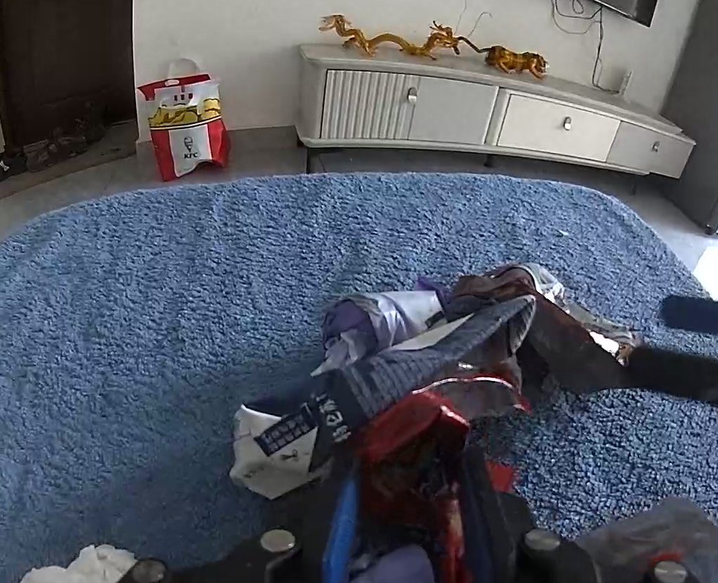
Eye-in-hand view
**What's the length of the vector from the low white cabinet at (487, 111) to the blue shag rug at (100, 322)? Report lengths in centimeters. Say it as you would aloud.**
One hundred forty-one centimetres.

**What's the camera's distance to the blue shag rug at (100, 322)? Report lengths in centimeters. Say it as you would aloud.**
Twenty-one centimetres.

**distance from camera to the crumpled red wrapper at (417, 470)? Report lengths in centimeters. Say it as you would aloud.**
Twelve centimetres.

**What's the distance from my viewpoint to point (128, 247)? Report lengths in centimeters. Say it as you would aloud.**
Twenty-six centimetres.

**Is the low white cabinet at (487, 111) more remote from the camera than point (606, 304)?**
Yes.

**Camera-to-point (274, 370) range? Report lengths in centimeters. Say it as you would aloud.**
Twenty centimetres.

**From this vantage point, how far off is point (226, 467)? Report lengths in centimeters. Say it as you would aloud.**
Sixteen centimetres.

